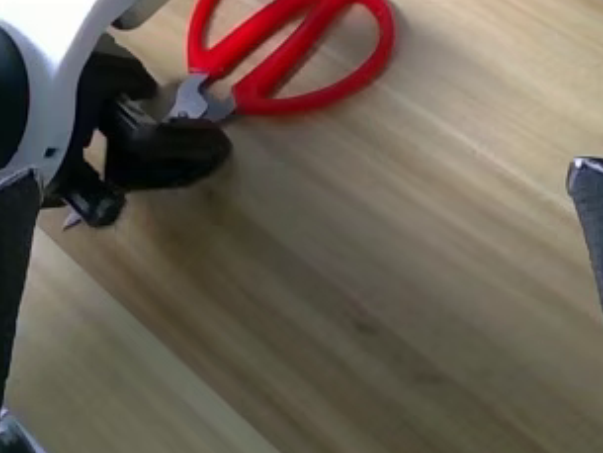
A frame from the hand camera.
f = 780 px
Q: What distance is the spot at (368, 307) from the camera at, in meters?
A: 0.307
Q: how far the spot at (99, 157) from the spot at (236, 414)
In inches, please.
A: 4.4
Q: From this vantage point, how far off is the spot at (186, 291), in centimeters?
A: 31.3
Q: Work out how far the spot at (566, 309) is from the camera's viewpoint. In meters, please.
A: 0.302
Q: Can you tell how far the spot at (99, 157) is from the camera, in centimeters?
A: 30.5
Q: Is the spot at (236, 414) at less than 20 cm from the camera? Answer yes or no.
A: no
